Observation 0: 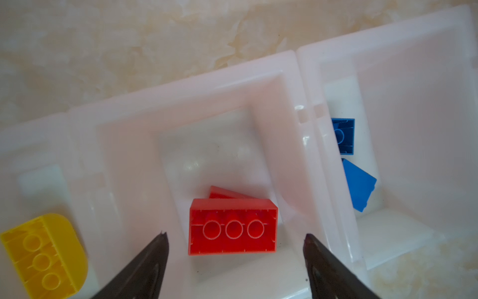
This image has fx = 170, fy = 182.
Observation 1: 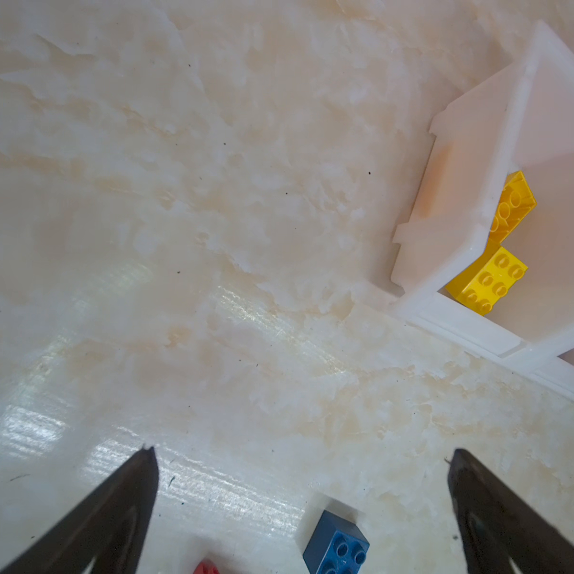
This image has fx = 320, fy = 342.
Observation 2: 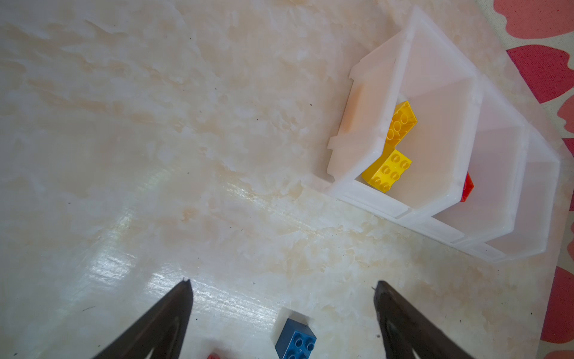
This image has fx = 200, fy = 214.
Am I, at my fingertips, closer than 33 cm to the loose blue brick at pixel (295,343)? Yes.
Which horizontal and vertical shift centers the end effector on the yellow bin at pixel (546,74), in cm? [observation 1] Right 16.2 cm, up 10.6 cm.
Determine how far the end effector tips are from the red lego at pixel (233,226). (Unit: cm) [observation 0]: 3.0 cm.
